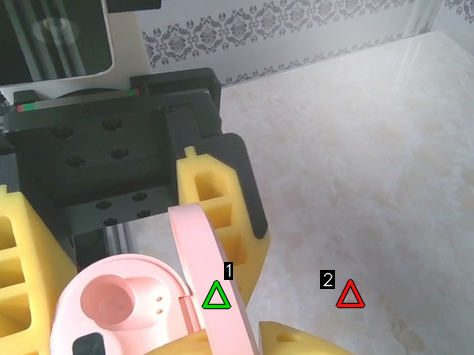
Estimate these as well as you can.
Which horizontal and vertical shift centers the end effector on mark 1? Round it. Left: 1 centimeter / up: 3 centimeters.
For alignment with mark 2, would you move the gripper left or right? Right.
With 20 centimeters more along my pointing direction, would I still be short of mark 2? Yes.
